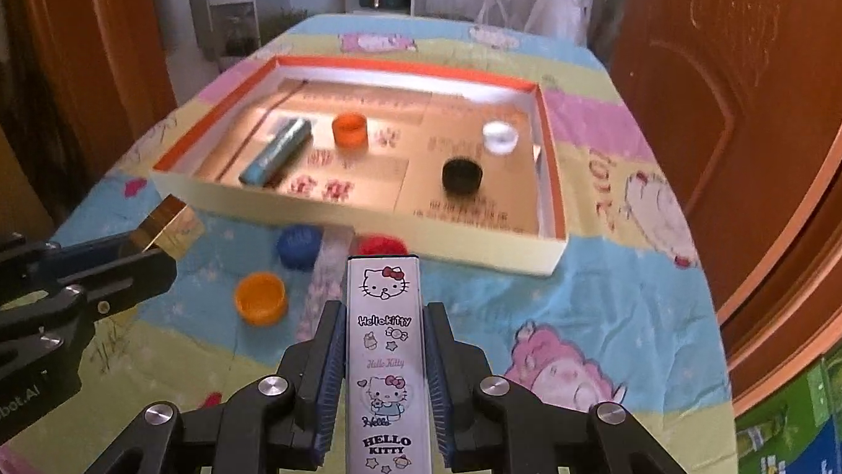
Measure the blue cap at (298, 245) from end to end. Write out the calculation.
Actual size ≈ 2.9 cm
Edge pixels: (295, 270), (301, 225)
Size in pixels = √((301 - 295)² + (270 - 225)²) = 45 px
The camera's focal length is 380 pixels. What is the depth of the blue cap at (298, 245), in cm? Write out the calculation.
Distance = focal length · actual size / size in pixels = 380 · 2.9 / 45 = 24.5 cm
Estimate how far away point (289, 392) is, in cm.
7.7
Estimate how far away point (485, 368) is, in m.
0.088
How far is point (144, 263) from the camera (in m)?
0.125
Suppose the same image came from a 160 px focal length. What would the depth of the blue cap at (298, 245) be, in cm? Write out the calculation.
Distance = focal length · actual size / size in pixels = 160 · 2.9 / 45 = 10.3 cm
